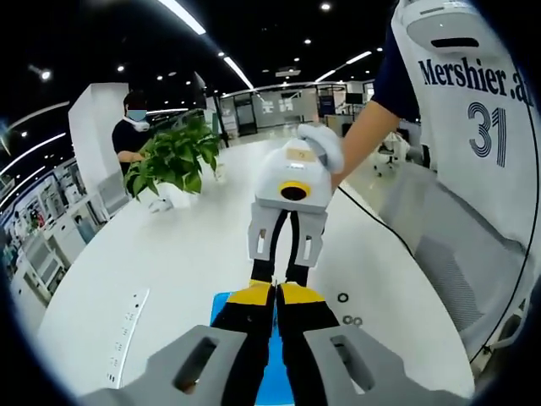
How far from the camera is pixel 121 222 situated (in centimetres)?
61.8

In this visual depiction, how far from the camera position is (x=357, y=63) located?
3.52 metres

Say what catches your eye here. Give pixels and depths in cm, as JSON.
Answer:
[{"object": "washers", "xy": [351, 320], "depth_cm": 20.8}]

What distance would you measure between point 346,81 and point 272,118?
3.06 m

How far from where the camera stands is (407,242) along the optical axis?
317 millimetres

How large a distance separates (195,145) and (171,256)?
36.8cm

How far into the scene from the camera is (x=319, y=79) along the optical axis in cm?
481.6

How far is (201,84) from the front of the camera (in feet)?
4.59

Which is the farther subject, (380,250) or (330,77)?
(330,77)

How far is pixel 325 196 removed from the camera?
166mm

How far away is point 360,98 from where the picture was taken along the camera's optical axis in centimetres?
371.5

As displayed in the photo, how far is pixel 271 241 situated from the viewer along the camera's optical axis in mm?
189

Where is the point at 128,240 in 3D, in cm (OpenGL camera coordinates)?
(-52.3, -13.4, -47.9)

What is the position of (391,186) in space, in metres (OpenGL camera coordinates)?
(0.313, 0.046, -0.392)

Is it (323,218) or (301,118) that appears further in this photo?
(301,118)

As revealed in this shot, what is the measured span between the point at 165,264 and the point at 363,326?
1.453ft

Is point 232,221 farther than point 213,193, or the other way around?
point 213,193

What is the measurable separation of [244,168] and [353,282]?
0.80 metres
